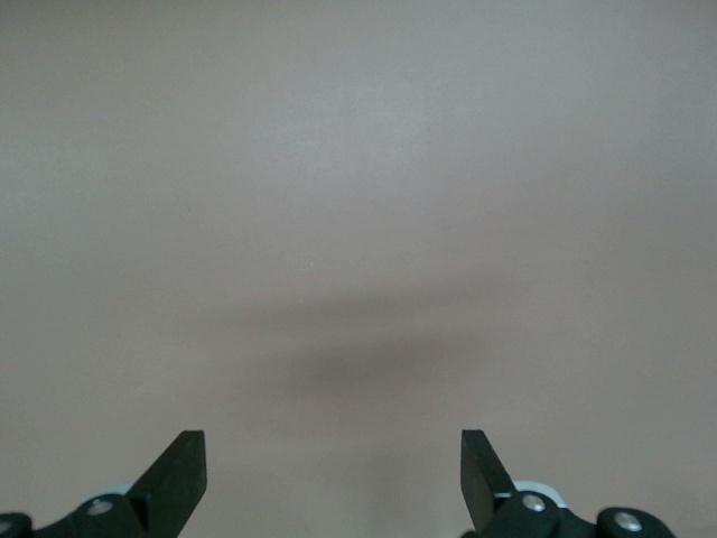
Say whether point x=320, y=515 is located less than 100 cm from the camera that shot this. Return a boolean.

True

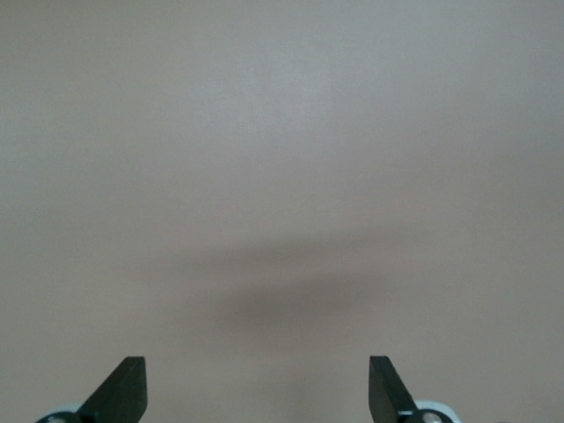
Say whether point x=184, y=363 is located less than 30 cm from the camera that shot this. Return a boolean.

False

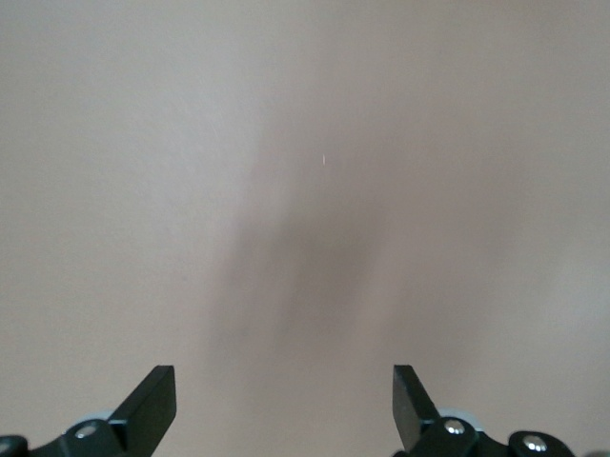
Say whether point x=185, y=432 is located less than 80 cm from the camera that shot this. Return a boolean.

True

